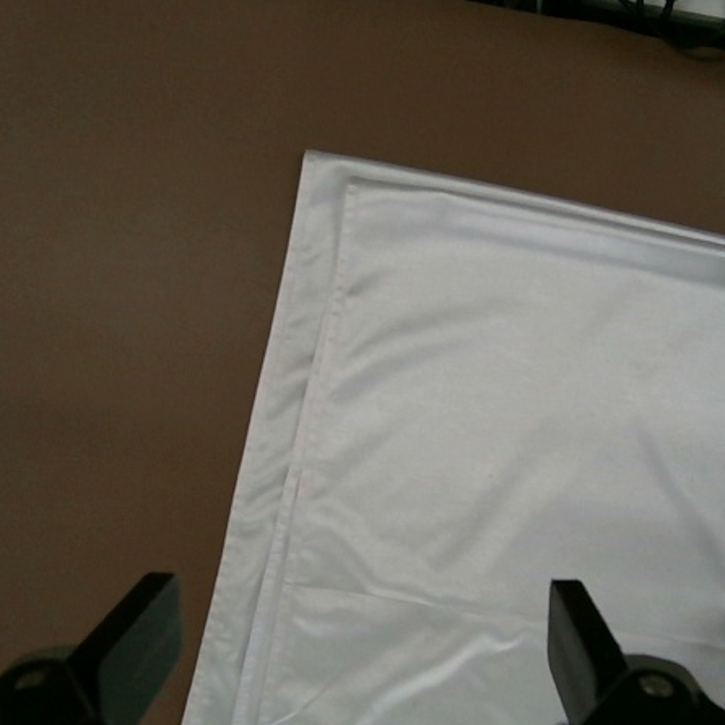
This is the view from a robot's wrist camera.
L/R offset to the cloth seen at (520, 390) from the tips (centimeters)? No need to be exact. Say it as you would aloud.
eleven centimetres to the right
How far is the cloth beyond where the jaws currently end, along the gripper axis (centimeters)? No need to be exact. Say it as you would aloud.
thirty-eight centimetres
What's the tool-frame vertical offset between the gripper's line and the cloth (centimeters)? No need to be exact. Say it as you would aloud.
one centimetre up
